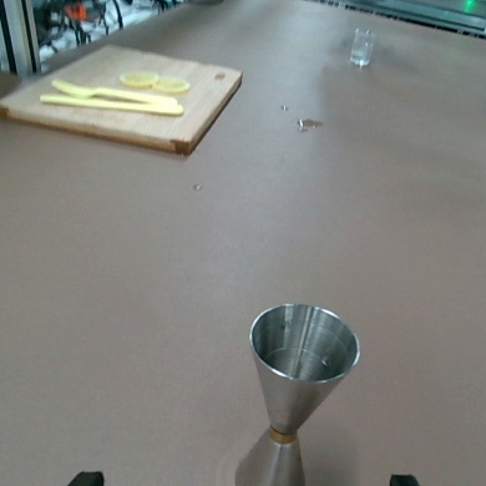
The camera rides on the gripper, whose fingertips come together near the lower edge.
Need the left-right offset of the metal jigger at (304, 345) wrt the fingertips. Right 2 centimeters
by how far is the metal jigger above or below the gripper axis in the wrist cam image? Up 3 centimeters
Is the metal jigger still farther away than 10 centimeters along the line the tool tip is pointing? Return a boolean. False
